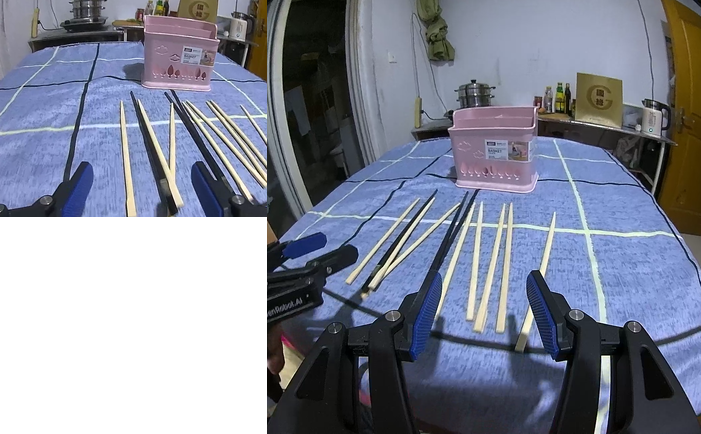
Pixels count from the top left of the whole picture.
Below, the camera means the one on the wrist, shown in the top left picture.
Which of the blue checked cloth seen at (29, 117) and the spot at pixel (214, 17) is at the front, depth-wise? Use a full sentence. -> Of the blue checked cloth seen at (29, 117) and the spot at pixel (214, 17), nearest the camera position is the blue checked cloth seen at (29, 117).
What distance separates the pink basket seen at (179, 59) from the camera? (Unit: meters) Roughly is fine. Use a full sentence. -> Seen from the camera, the pink basket seen at (179, 59) lies at a depth of 0.32 m.
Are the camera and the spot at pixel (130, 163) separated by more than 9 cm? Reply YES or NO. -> YES
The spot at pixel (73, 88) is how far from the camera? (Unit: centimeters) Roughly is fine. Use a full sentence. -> Looking through the camera, the spot at pixel (73, 88) is about 32 cm away.
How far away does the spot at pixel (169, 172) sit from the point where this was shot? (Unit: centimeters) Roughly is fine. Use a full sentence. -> Seen from the camera, the spot at pixel (169, 172) lies at a depth of 16 cm.
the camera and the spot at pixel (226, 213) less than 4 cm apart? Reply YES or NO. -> NO
